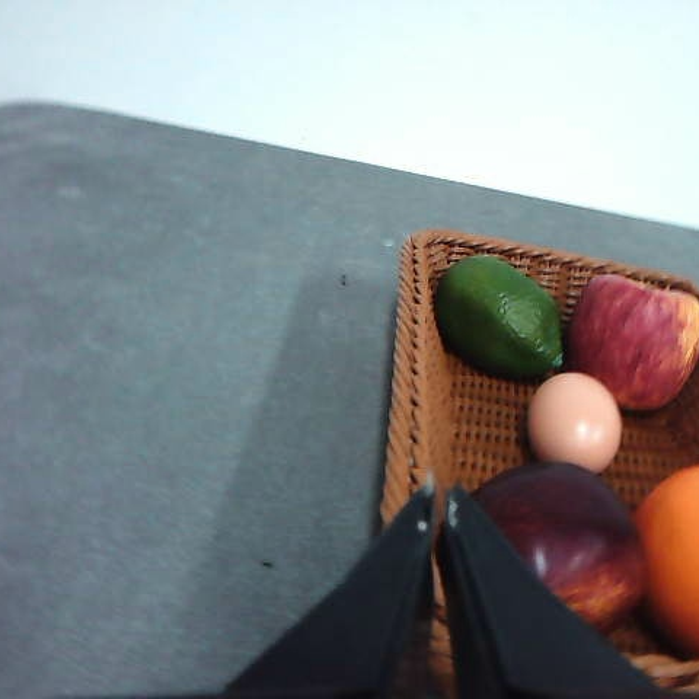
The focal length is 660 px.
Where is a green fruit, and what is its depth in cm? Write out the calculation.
Location: (498, 318)
Edges: (438, 280), (562, 362)
Size in pixels = √((562 - 438)² + (362 - 280)²) = 149 px
Physical size ≈ 8.3 cm
Distance = focal length · physical size / size in pixels = 660 · 8.3 / 149 = 36.8 cm
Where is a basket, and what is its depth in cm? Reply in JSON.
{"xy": [414, 423], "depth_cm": 24.0}
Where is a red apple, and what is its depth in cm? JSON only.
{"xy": [634, 338], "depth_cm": 34.1}
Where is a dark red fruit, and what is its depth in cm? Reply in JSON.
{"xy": [565, 538], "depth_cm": 20.4}
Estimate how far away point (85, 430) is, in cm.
29.1
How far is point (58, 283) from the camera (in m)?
0.384
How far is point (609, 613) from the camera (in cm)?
20.5
